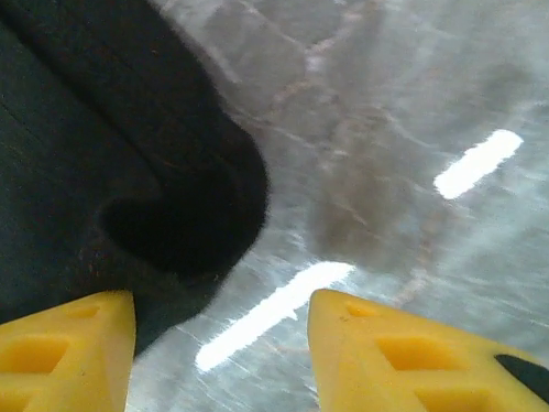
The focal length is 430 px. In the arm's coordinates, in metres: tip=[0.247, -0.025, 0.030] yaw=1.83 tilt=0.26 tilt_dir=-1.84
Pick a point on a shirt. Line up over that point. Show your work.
Shirt: pixel (183, 217)
Going straight down, the gripper lands at: (235, 268)
Offset right in the image ≈ -0.013 m
Offset up in the image ≈ 0.013 m
Image right, in the arm's axes = (cos(yaw), sin(yaw)) = (cos(1.83), sin(1.83)) = (-0.256, 0.967)
Image up, in the arm's axes = (-sin(yaw), cos(yaw)) = (-0.967, -0.256)
Move = offset right · image right + offset up · image up = -0.013 · (-0.256, 0.967) + 0.013 · (-0.967, -0.256) = (-0.009, -0.016) m
Goal = tip + move = (0.247, -0.025) + (-0.009, -0.016) = (0.238, -0.041) m
Length of the move = √((-0.009)² + (-0.016)²) = 0.018 m
Lined up to begin with (within 0.02 m)? 0.018 < 0.02, so yes
